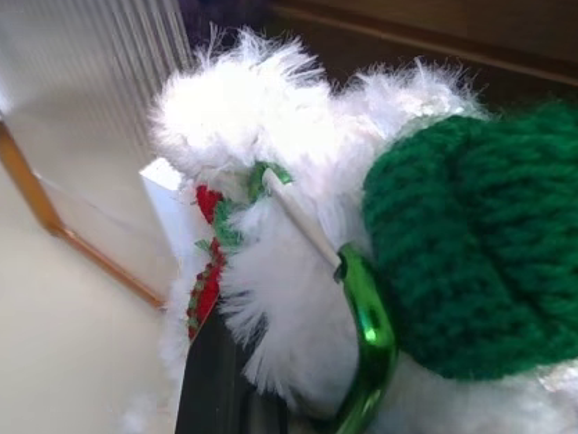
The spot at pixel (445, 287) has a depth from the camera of 65 millimeters.
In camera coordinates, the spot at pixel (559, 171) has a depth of 61 millimeters.
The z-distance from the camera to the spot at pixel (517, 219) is 62 millimeters.
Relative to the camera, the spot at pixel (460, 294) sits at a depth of 64 millimeters.
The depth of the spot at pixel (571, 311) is 61 millimeters.
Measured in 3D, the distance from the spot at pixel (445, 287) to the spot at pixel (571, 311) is 14 millimeters.
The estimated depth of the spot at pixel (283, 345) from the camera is 76 millimeters.
